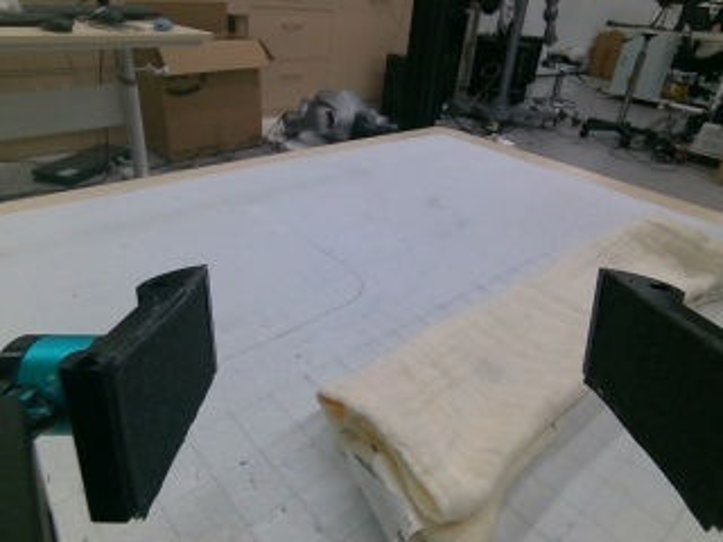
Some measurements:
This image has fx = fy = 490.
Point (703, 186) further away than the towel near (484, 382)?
Yes.
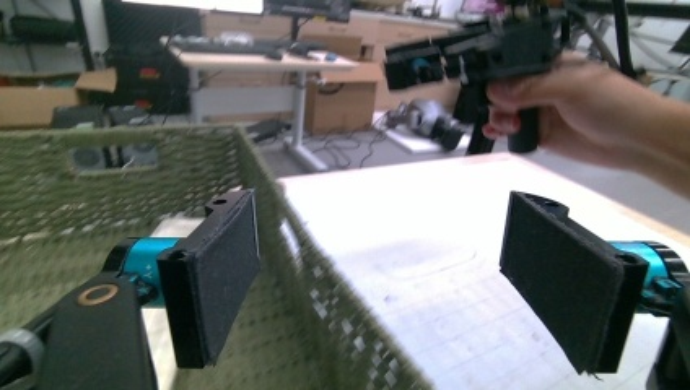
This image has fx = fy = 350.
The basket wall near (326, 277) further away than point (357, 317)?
Yes.
